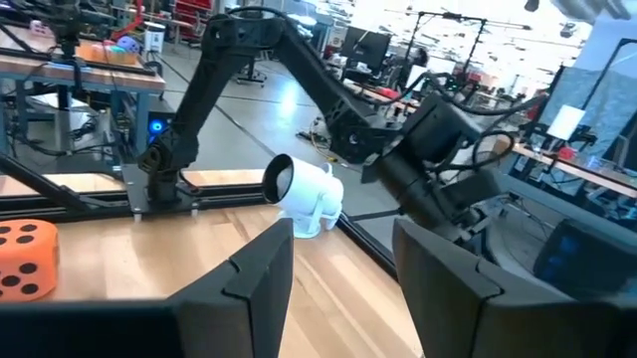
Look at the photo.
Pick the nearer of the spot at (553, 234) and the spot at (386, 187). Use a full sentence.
Of the two, the spot at (553, 234) and the spot at (386, 187), the one nearest the camera is the spot at (386, 187).
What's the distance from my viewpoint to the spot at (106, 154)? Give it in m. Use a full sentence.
The distance between the lens and the spot at (106, 154) is 2.24 m.
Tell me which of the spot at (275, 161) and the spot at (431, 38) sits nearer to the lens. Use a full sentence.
The spot at (275, 161) and the spot at (431, 38) differ in depth, and the closer of them is the spot at (275, 161).
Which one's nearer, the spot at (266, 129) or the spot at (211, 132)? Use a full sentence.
The spot at (266, 129) and the spot at (211, 132) differ in depth, and the closer of them is the spot at (211, 132).
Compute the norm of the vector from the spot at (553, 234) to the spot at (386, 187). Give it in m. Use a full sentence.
The estimated distance from the spot at (386, 187) to the spot at (553, 234) is 2.65 m.
